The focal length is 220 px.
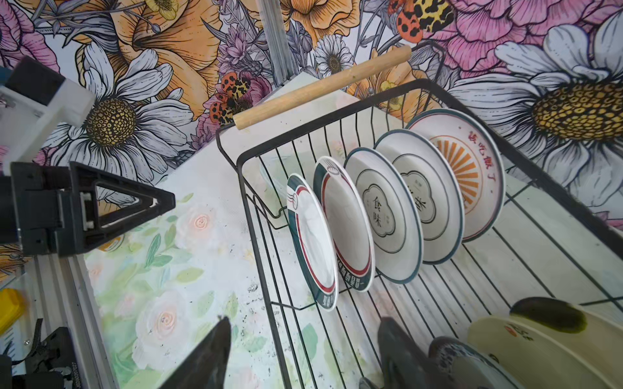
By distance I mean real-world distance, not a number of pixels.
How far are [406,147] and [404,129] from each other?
2.2 cm

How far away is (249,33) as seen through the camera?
0.567 m

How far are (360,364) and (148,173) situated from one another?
63.1 cm

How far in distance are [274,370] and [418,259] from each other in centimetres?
25.3

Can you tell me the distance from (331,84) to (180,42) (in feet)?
1.348

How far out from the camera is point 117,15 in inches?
15.54

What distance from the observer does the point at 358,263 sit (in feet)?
0.910

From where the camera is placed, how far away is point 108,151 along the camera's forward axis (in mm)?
491

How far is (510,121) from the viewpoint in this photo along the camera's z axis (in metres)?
0.349

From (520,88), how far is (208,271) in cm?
56.8

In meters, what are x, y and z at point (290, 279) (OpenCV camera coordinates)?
(-0.026, 0.118, 0.374)

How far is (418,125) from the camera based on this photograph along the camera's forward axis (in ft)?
1.065

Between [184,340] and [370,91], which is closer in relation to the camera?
[184,340]

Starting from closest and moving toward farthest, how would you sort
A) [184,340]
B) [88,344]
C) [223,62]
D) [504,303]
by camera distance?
[504,303] < [184,340] < [88,344] < [223,62]

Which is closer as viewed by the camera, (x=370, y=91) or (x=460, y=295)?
(x=460, y=295)

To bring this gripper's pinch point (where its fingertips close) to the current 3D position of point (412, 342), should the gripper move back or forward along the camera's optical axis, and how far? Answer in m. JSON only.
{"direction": "back", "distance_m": 0.021}

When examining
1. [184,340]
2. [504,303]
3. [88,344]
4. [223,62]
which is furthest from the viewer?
[223,62]

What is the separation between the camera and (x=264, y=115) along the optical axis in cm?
28.0

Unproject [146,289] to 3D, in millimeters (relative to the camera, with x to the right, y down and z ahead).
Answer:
(-302, 148, 413)

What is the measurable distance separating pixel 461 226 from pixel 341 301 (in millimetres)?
199

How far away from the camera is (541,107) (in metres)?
0.312

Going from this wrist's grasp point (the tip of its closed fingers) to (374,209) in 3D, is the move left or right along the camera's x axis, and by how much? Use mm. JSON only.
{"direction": "right", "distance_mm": 98}

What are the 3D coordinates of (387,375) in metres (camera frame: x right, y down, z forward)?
(0.033, 0.063, 0.087)

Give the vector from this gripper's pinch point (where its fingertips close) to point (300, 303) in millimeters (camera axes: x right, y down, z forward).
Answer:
(-7, 97, 260)

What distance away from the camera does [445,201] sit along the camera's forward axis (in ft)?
0.807

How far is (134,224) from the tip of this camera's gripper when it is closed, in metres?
0.189

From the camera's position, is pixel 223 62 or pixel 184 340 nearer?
pixel 184 340
